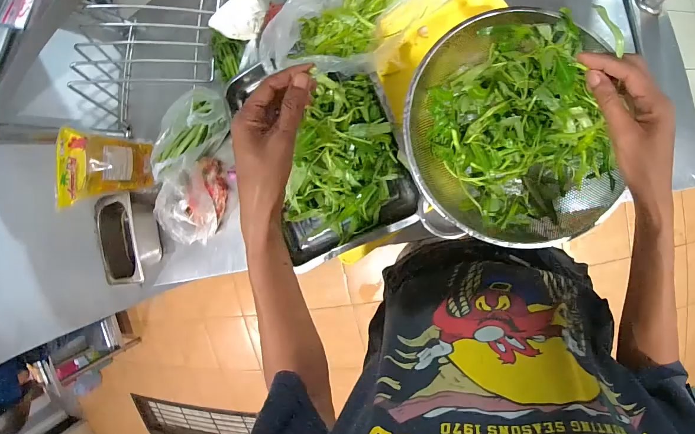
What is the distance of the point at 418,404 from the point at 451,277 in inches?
8.26

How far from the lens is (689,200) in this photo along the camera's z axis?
99.9cm

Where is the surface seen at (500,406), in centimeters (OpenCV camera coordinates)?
(10.1, 13.6, 21.5)

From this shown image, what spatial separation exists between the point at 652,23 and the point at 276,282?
0.686 metres

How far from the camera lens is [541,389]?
0.222 metres

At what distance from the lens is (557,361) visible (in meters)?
0.252

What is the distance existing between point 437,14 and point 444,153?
0.751ft

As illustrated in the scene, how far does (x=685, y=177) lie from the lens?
390 millimetres

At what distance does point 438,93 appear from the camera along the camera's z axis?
45.2 centimetres

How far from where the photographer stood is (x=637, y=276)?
265 millimetres

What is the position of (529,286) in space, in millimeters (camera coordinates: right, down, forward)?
(209, 83, 379)

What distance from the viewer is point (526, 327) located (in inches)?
12.19

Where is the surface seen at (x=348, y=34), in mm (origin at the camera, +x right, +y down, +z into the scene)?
(-12, -252, 464)

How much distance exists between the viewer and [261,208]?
0.315 metres

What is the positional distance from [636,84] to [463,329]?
26.7 cm

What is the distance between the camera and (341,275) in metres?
1.504
